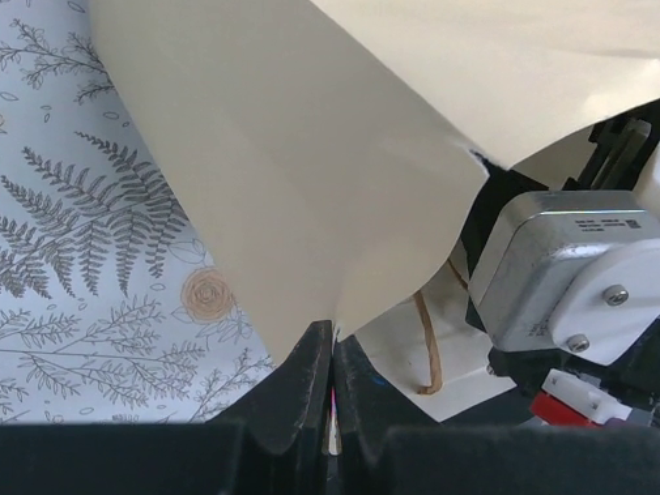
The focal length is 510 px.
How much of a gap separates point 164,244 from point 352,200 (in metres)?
0.24

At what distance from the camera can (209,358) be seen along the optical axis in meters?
0.36

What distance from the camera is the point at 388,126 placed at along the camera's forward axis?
0.343 feet

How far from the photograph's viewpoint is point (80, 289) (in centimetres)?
31.1

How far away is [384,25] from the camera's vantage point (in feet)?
0.35

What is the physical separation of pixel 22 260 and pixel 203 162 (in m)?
0.18

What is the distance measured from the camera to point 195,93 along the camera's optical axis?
0.536 ft

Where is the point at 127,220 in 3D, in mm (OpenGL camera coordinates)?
(-126, 17, -321)

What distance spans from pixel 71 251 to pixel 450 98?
276 mm

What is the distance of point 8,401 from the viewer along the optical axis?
11.68 inches

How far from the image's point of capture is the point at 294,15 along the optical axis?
0.12 meters

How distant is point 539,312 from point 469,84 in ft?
0.21

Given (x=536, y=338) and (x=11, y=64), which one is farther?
(x=11, y=64)

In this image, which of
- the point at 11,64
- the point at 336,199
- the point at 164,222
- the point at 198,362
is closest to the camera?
the point at 336,199

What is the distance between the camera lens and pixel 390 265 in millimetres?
118

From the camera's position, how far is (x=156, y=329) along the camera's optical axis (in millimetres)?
339

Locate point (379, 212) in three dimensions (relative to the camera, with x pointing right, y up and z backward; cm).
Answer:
(1.1, 0.8, -11.5)

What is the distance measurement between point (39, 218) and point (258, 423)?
0.891 feet

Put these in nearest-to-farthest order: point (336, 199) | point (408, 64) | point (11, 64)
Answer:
point (408, 64) < point (336, 199) < point (11, 64)

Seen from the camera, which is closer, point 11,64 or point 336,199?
point 336,199

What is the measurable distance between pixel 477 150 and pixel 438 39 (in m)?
0.03

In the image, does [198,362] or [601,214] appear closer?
[601,214]

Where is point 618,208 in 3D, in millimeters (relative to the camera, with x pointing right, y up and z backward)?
(76, 10, -134)
